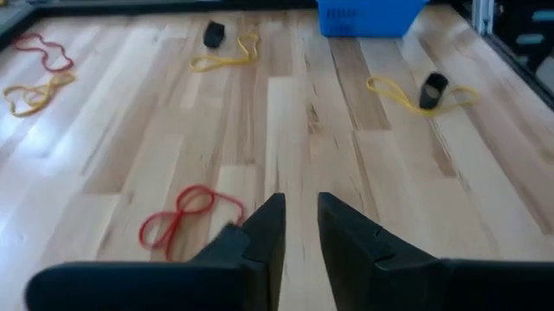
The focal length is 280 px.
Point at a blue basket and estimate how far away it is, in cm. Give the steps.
Position in the image: (382, 18)
Edge pixels: (318, 18), (415, 18)
Span in the image = 415 − 318 = 97 px
Real span ≈ 13.4 cm
Depth = focal length × real span ÷ span in the image = 280 × 13.4 ÷ 97 = 38.7 cm
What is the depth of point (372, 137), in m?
0.290
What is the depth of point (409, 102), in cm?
32.3
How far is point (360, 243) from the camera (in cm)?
6.6
